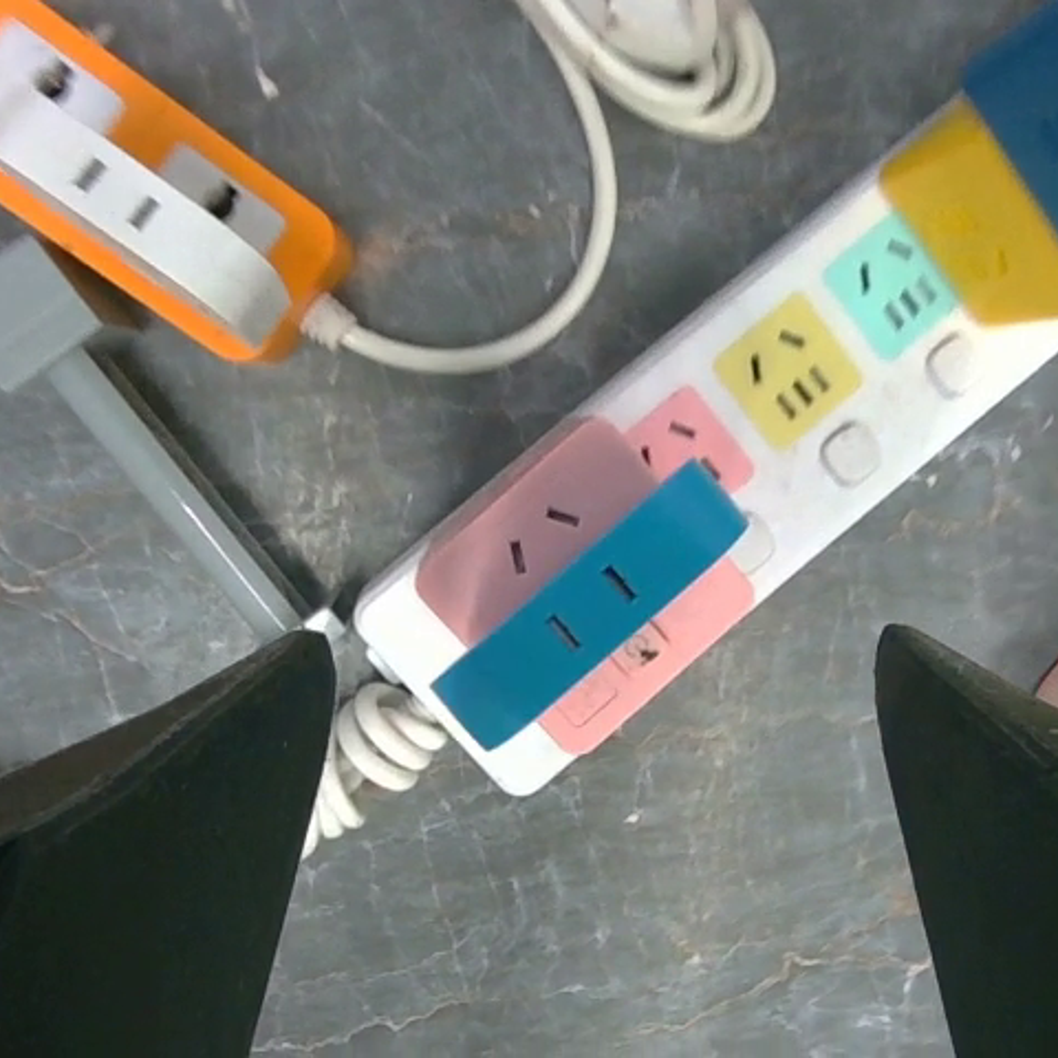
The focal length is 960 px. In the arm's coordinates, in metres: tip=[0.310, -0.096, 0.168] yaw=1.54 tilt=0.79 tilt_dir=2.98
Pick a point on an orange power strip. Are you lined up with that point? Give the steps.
Orange power strip: at (62, 166)
Spot straight below the gripper: (590, 633)
Offset right in the picture ~ -0.103 m
Offset up in the picture ~ 0.090 m
Picture right, in the arm's axes = (cos(yaw), sin(yaw)) = (cos(1.54), sin(1.54)) = (0.031, 1.000)
Picture up, in the arm's axes = (-sin(yaw), cos(yaw)) = (-1.000, 0.031)
Move = offset right * picture right + offset up * picture up = -0.103 * (0.031, 1.000) + 0.090 * (-1.000, 0.031) = (-0.093, -0.100) m
Target = tip + move = (0.310, -0.096) + (-0.093, -0.100) = (0.217, -0.196) m
Length of the move = sqrt((-0.093)**2 + (-0.100)**2) = 0.137 m
Lined up (within 0.02 m)? 0.137 >= 0.02, so no
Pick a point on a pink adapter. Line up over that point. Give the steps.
Pink adapter: at (545, 514)
Spot straight below the gripper: (590, 633)
Offset right in the picture ~ -0.004 m
Offset up in the picture ~ 0.017 m
Picture right, in the arm's axes = (cos(yaw), sin(yaw)) = (cos(1.54), sin(1.54)) = (0.031, 1.000)
Picture up, in the arm's axes = (-sin(yaw), cos(yaw)) = (-1.000, 0.031)
Move = offset right * picture right + offset up * picture up = -0.004 * (0.031, 1.000) + 0.017 * (-1.000, 0.031) = (-0.017, -0.003) m
Target = tip + move = (0.310, -0.096) + (-0.017, -0.003) = (0.293, -0.099) m
Length of the move = sqrt((-0.017)**2 + (-0.003)**2) = 0.017 m
Lined up to begin with (within 0.02 m)? 0.017 < 0.02, so yes
